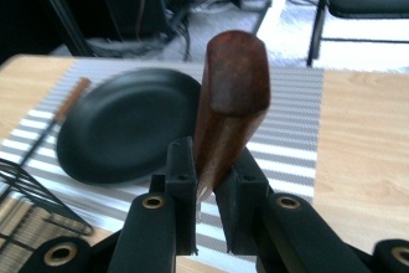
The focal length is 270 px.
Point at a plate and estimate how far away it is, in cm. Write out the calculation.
Position in the image: (126, 127)
Edge pixels: (76, 178), (182, 72)
Apparent span = √((182 - 76)² + (178 - 72)²) = 150 px
Actual span ≈ 20.6 cm
Distance from the camera = focal length × actual span / apparent span = 270 × 20.6 / 150 = 37.1 cm
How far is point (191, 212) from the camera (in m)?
0.08
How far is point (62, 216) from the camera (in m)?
0.31
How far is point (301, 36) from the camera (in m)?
1.33
